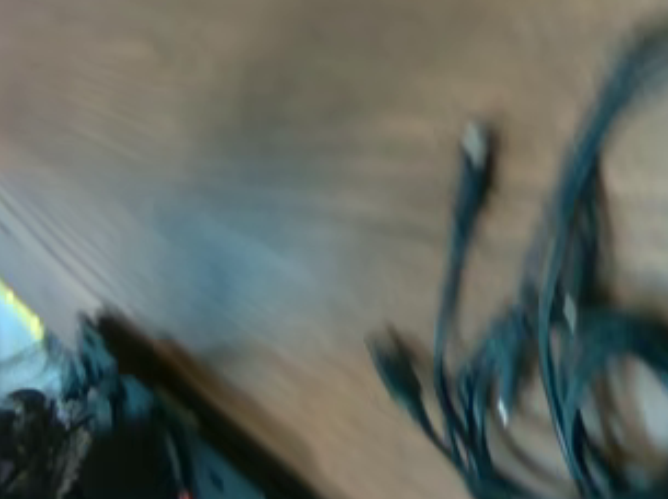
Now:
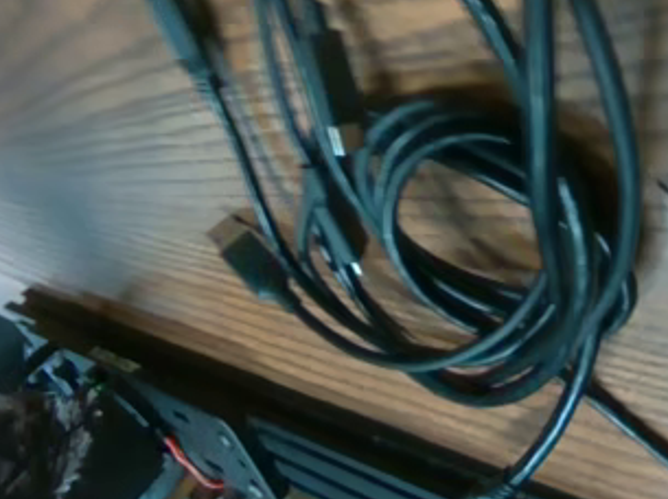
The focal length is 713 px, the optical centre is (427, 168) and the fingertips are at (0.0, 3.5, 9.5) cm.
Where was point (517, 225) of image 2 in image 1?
[648, 425]
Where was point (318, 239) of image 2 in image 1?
[475, 375]
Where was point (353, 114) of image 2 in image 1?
[583, 302]
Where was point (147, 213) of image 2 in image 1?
[301, 297]
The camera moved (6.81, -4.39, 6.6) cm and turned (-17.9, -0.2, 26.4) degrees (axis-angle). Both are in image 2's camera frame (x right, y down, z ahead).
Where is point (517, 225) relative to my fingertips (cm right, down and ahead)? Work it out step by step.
Match in image 1: (648, 425)
Lens distortion: small
Without the rotation = (648, 425) rotated by (17.9, 0.2, -26.4) degrees = (681, 81)
Parallax in x = 681 - 517 = 164 px
Pixels from centre = 681 - 427 = 254 px
Depth = (focal length * move right - pixels from centre * move ahead) / parallax = (713 * 6.81 - 254 * 6.6) / 164 = (4855.53 - 1676.4) / 164 = 3179.13 / 164 = 19.4 cm
Right of the camera = (x - centre x) * depth / focal length = (517 - 427) * 19.4 / 713 = 2.4 cm
Down from the camera = (y - centre y) * depth / focal length = (225 - 168) * 19.4 / 713 = 1.6 cm
From the fingertips = (right, down, depth) - fingertips = (2.4, 1.6, 19.4) - (0.0, 3.5, 9.5) = (2.4, -1.9, 9.9) cm
If I closed now, would that point be between the fingertips? no
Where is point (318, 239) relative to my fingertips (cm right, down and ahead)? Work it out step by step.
Match in image 1: (475, 375)
Lens distortion: small
Without the rotation = (475, 375) rotated by (17.9, 0.2, -26.4) degrees = (510, 113)
Parallax in x = 510 - 318 = 192 px
Pixels from centre = 510 - 427 = 83 px
Depth = (focal length * move right - pixels from centre * move ahead) / parallax = (713 * 6.81 - 83 * 6.6) / 192 = (4855.53 - 547.8) / 192 = 4307.73 / 192 = 22.4 cm
Right of the camera = (x - centre x) * depth / focal length = (318 - 427) * 22.4 / 713 = -3.4 cm
Down from the camera = (y - centre y) * depth / focal length = (239 - 168) * 22.4 / 713 = 2.2 cm
From the fingertips = (right, down, depth) - fingertips = (-3.4, 2.2, 22.4) - (0.0, 3.5, 9.5) = (-3.4, -1.3, 12.9) cm
If I closed now, would that point be between the fingertips? no
